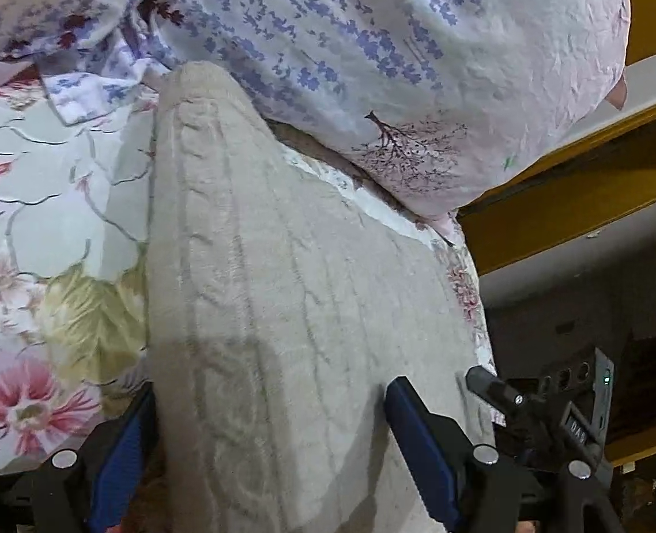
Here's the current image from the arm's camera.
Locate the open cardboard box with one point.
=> Not in frame
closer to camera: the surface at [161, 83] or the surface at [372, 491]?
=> surface at [372, 491]
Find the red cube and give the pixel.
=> Not visible
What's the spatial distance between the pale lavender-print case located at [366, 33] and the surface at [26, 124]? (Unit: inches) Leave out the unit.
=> 7.0
